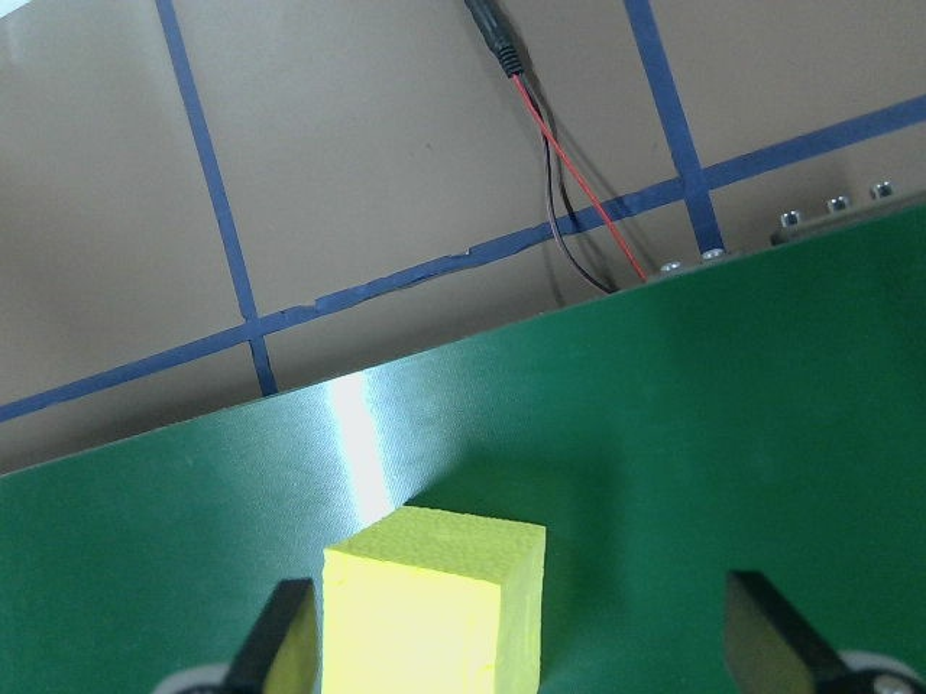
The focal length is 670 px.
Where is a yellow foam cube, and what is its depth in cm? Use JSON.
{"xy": [431, 592], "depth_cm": 19.2}
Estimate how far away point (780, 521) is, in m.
0.223
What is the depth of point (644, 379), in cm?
23.4
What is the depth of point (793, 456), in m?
0.221
